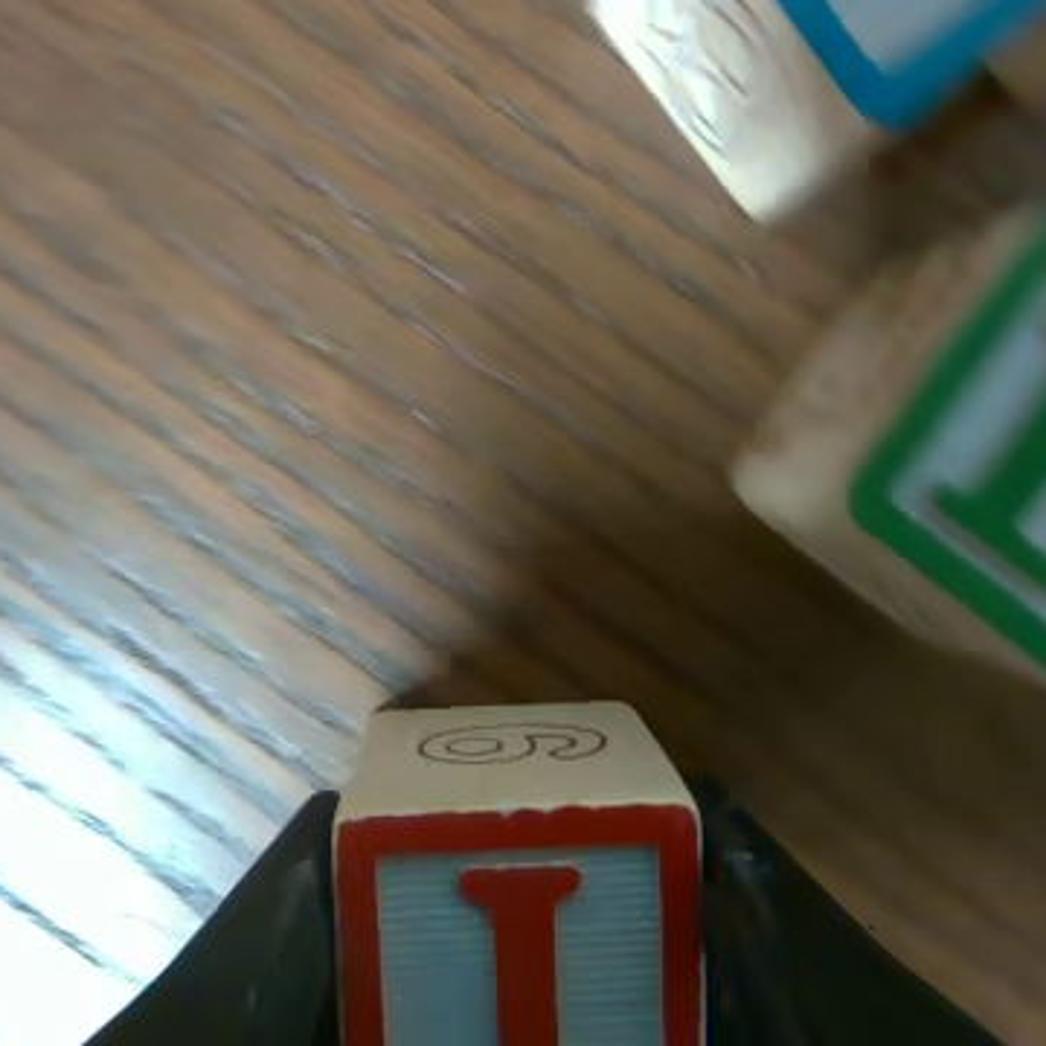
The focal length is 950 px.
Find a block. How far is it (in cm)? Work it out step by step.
Position in the image: (518, 841)
Endpoints: (335, 874), (698, 874)
Size in pixels = 698 - 335 = 363 px
Physical size ≈ 2.9 cm
Distance from the camera = focal length · physical size / size in pixels = 950 · 2.9 / 363 = 7.6 cm
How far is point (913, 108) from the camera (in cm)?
7.3
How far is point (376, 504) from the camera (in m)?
0.103
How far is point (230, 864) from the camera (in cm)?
10.5
